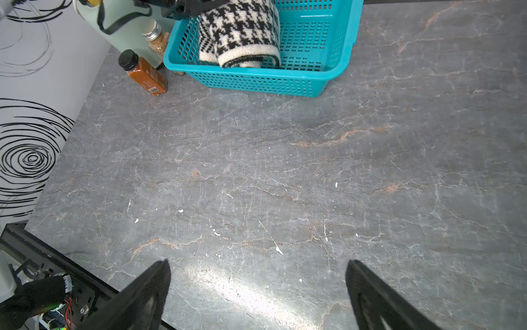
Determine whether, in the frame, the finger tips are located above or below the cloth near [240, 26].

In the frame, the finger tips are below the cloth near [240, 26].

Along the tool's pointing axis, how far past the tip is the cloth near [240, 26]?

31.3 cm or so.

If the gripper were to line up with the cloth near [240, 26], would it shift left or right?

Left for the cloth near [240, 26].

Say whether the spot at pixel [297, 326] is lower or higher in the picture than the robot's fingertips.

In the picture, the spot at pixel [297, 326] appears lower than the robot's fingertips.

